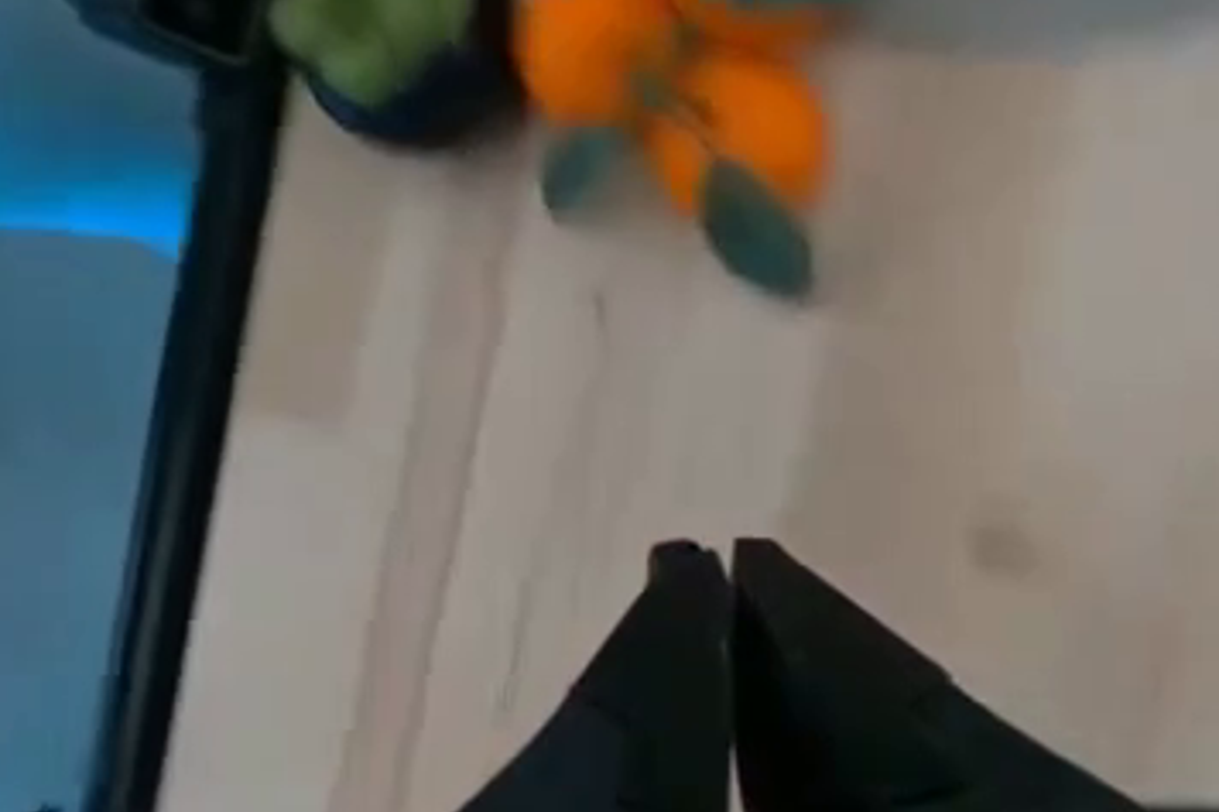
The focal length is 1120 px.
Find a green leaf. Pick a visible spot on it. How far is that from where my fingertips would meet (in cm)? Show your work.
Where the fingertips would meet: pixel (721, 600), depth ≈ 10.9 cm
Green leaf: pixel (748, 224), depth ≈ 27.0 cm
Ahead = object depth − fingertip depth = 27.0 − 10.9 = 16.1 cm
Right of the fingertips ≈ 2.2 cm
Down from the fingertips ≈ -6.4 cm
Straight-line distance = √(ahead² + right² + down²) = √(16.1² + 2.2² + (-6.4)²) = 17.5 cm
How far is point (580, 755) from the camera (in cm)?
6.5
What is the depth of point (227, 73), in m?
0.347
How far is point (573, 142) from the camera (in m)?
0.288
